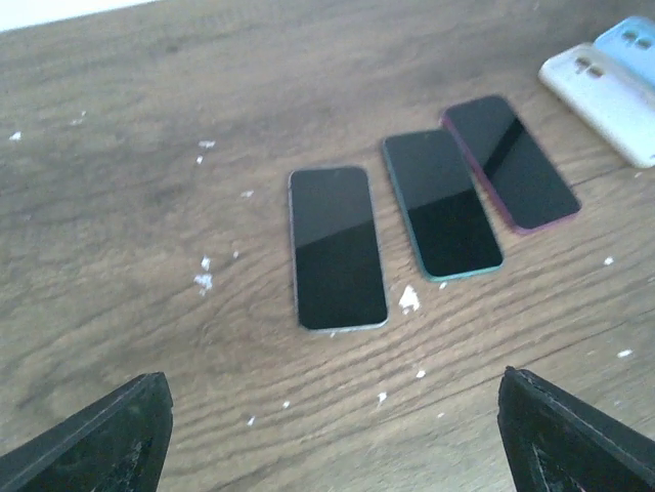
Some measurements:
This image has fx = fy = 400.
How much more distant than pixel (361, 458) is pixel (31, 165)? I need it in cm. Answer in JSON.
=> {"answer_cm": 10}
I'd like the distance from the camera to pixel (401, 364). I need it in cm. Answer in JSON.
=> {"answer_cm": 30}
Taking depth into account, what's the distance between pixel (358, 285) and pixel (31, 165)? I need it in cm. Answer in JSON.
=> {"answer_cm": 32}
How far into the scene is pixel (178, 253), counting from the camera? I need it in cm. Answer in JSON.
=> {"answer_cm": 33}
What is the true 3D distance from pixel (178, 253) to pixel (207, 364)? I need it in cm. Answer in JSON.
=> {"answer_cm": 10}
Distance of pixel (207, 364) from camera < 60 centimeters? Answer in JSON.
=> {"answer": true}
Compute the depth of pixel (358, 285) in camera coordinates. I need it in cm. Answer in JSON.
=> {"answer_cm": 32}
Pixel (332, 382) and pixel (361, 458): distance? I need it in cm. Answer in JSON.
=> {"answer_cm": 5}
